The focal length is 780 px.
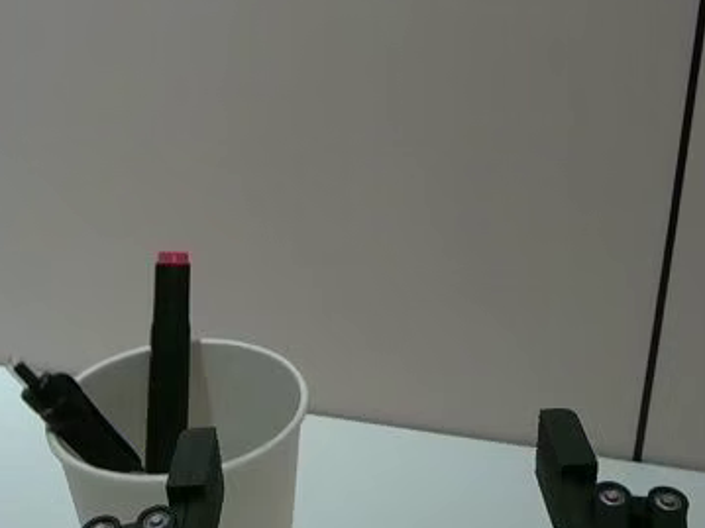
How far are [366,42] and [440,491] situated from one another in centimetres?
23.0

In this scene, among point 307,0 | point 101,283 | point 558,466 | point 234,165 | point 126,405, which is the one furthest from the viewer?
point 101,283

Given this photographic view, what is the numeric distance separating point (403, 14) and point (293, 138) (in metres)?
0.087

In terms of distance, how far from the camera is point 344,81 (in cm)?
38.7

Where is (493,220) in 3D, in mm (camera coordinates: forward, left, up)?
(393, -72, 22)

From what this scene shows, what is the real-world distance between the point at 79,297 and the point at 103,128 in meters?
0.111

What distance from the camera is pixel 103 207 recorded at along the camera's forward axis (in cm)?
45.4

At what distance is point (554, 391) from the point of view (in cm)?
41.7

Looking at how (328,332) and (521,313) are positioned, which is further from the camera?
(328,332)

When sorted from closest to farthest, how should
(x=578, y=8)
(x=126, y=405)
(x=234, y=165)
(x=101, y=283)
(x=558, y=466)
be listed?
(x=558, y=466) → (x=126, y=405) → (x=578, y=8) → (x=234, y=165) → (x=101, y=283)

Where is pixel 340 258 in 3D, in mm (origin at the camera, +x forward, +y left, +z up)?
(424, 6, 4)

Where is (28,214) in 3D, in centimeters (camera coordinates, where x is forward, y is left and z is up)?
(47.0, 19.7, 3.0)

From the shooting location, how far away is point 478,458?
0.424 meters

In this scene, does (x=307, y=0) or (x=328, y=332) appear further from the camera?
(x=328, y=332)

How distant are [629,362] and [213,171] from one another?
244 mm

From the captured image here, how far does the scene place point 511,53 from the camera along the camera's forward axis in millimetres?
360

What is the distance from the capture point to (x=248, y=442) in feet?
1.038

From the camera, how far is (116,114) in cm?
43.0

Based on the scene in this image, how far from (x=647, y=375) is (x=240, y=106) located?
0.255 m

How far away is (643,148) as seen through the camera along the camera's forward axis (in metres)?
0.360

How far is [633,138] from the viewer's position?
359mm

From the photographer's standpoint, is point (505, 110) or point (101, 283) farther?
point (101, 283)

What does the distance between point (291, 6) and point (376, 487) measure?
0.249 m
